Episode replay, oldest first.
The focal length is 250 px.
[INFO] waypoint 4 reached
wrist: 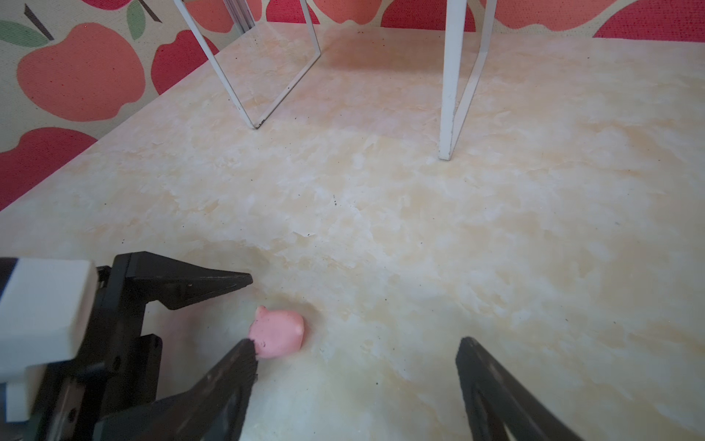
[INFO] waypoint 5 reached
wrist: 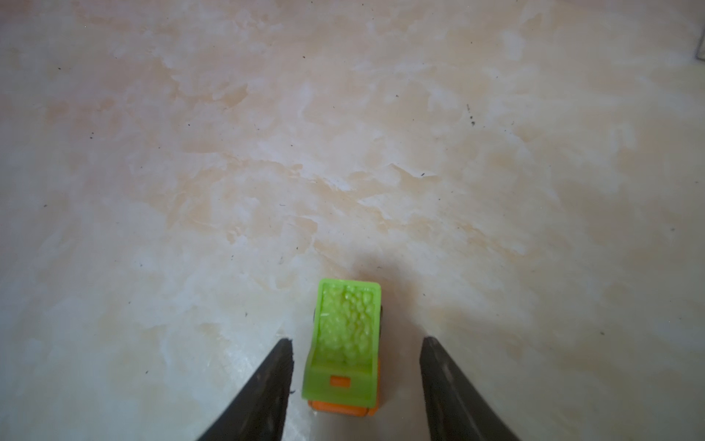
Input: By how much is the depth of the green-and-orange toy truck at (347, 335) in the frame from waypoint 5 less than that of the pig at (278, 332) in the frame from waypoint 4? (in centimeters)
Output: 9.6 cm
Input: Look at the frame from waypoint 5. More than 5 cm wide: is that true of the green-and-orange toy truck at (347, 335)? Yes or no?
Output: no
